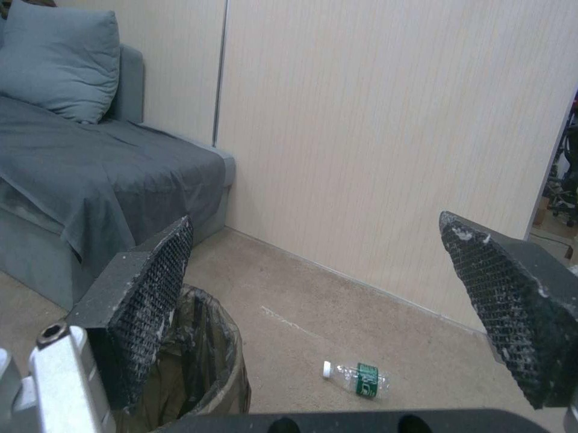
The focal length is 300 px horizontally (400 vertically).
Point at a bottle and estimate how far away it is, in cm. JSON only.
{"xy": [362, 379], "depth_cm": 79.1}
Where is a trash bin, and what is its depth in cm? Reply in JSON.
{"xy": [197, 376], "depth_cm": 53.0}
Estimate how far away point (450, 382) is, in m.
0.929
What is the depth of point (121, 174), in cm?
84.2
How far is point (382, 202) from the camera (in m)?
1.239
